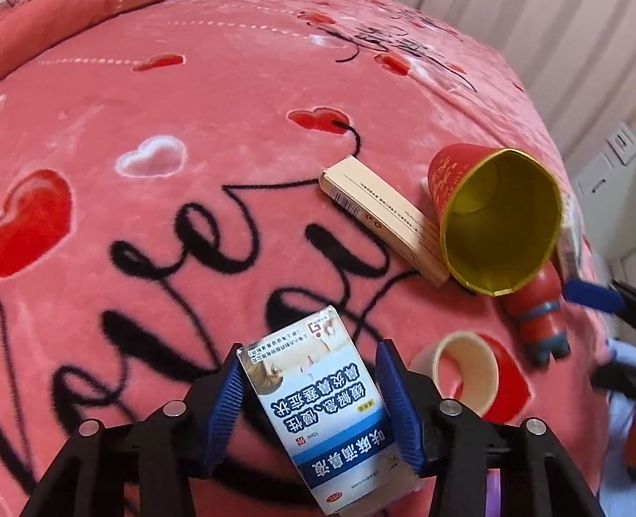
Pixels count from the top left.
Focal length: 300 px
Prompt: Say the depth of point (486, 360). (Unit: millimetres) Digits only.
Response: 124

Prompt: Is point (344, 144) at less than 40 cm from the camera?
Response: yes

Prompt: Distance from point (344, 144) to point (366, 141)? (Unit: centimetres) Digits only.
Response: 2.1

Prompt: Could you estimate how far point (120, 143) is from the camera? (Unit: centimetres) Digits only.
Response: 17.3

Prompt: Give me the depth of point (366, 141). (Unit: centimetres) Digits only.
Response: 22.0

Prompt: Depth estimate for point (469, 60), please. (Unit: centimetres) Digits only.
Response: 55.7

